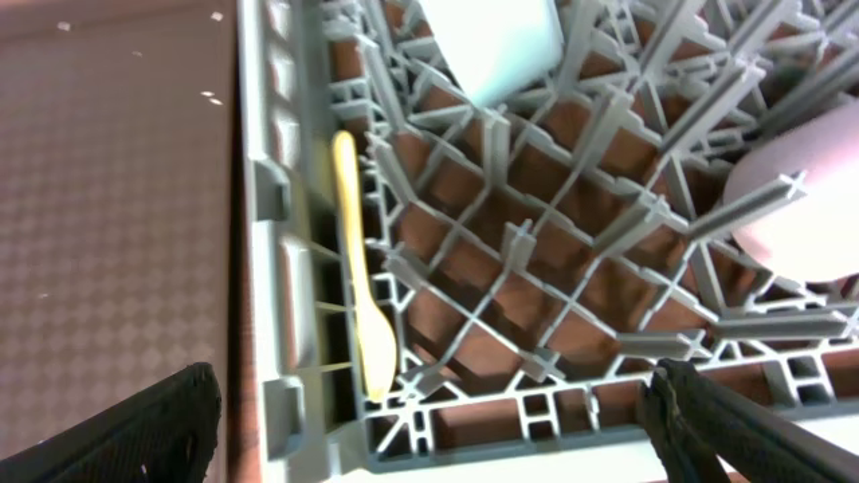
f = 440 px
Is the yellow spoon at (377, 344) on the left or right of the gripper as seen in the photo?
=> Left.
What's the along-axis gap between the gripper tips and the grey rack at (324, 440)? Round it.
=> Approximately 7 centimetres.
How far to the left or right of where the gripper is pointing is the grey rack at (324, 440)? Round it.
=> 5 centimetres to the left.
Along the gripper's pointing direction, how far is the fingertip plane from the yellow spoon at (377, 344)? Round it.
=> Approximately 13 centimetres.
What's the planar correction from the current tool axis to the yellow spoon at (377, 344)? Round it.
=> 3 centimetres to the left; 9 centimetres down.
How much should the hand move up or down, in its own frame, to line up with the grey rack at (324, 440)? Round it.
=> 9 centimetres down.
